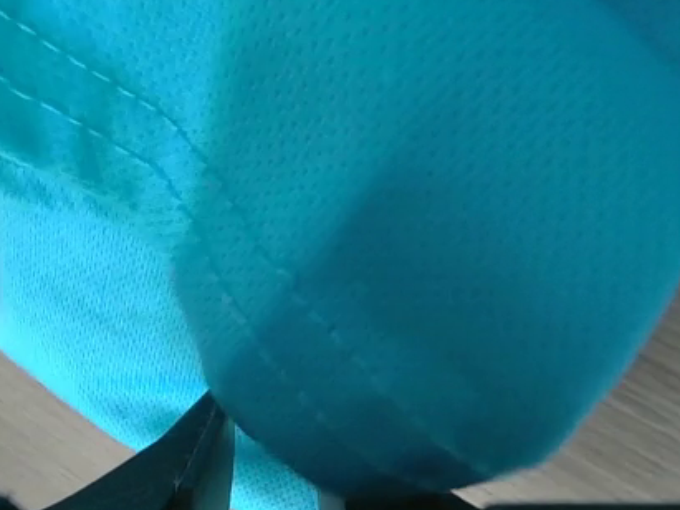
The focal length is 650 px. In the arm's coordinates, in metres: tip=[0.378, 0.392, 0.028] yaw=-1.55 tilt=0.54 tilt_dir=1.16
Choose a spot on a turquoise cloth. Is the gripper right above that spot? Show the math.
Turquoise cloth: at (371, 182)
Going straight down, the gripper lands at: (287, 380)
Gap right in the picture ~ 0.027 m
Gap up in the picture ~ 0.070 m
Picture right, in the arm's axes = (cos(yaw), sin(yaw)) = (cos(-1.55), sin(-1.55)) = (0.021, -1.000)
Picture up, in the arm's axes = (-sin(yaw), cos(yaw)) = (1.000, 0.021)
Move = gap right * picture right + gap up * picture up = 0.027 * (0.021, -1.000) + 0.070 * (1.000, 0.021) = (0.071, -0.026) m
New position = tip + move = (0.378, 0.392) + (0.071, -0.026) = (0.449, 0.366) m
Length of the move = sqrt(0.071**2 + (-0.026)**2) = 0.076 m
Lined up (within 0.02 m)? 0.076 >= 0.02, so no
